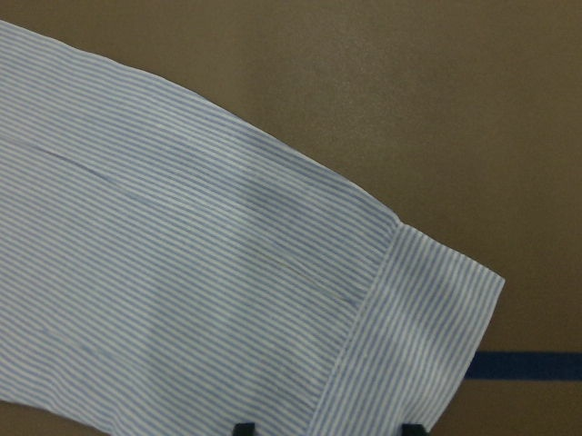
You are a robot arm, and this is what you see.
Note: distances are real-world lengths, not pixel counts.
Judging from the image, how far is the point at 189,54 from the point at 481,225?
147 millimetres
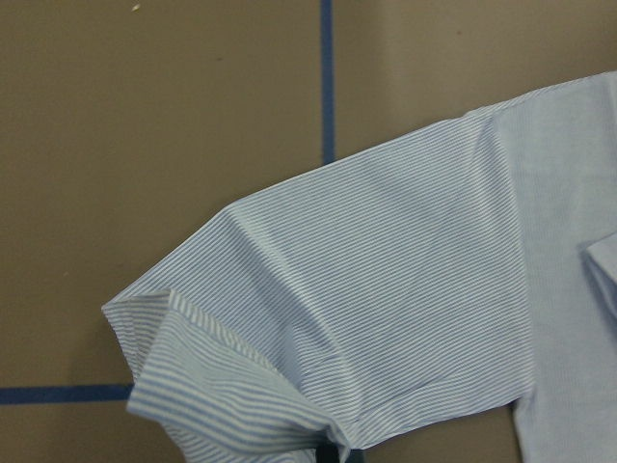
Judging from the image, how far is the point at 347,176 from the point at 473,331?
145 millimetres
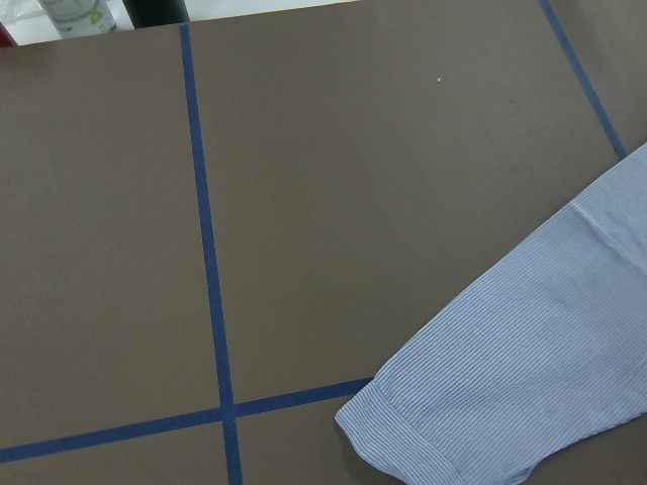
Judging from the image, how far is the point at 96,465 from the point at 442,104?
433 millimetres
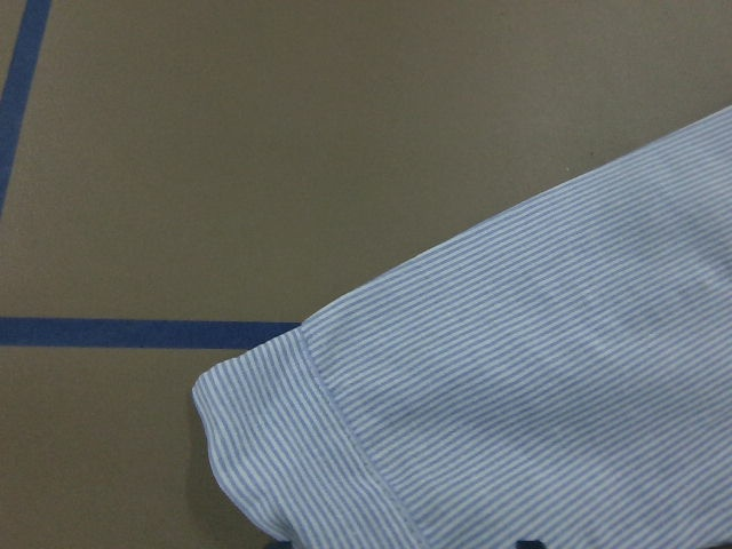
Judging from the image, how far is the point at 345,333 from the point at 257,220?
54 millimetres
